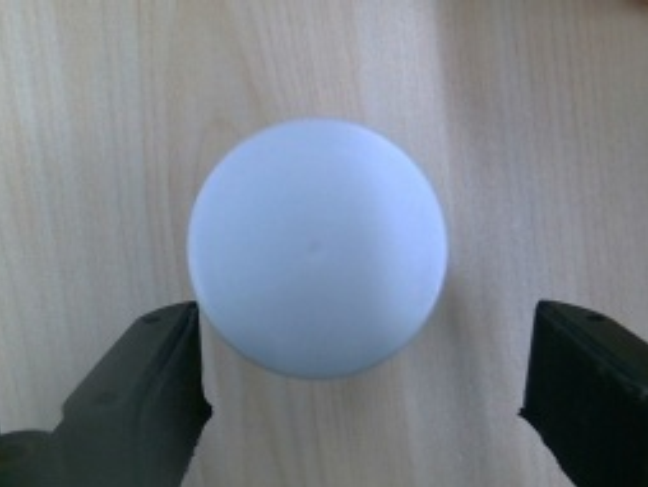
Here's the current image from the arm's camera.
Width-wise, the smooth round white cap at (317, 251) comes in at 4.0 centimetres.
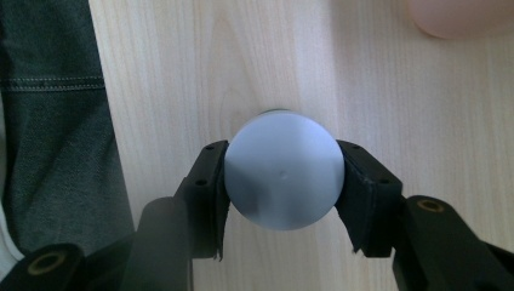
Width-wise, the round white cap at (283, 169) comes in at 3.4 centimetres.
